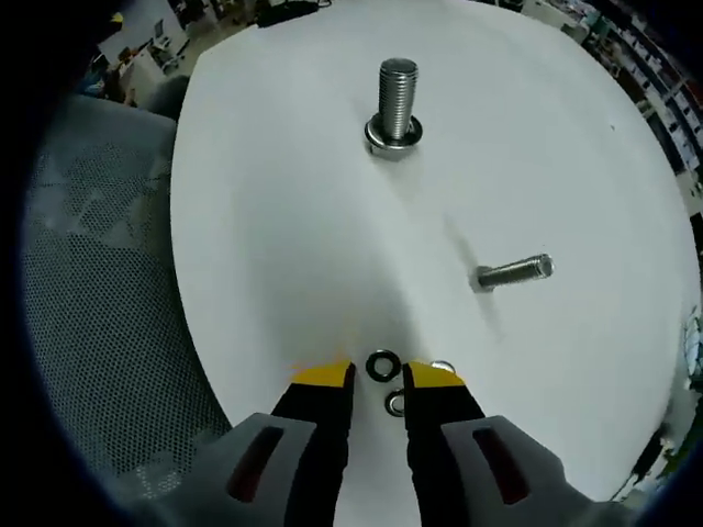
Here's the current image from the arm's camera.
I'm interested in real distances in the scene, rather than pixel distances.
Pixel (243, 232) lies at a distance from pixel (208, 125) of about 5.6 inches.
Pixel (523, 278) lies at a distance from pixel (307, 87) of about 8.7 inches.
Pixel (201, 281) lies at a distance from pixel (482, 208) of about 7.9 inches.
The distance from the camera to pixel (523, 278) is 3.3 inches.
Along the camera's viewing axis, pixel (201, 281) is 5.2 inches out.
Checking pixel (243, 232) against pixel (208, 125), the one with less depth is pixel (243, 232).
Measured from the camera, pixel (201, 226) is 5.5 inches away.
The distance from the camera to pixel (482, 208) is 5.4 inches.
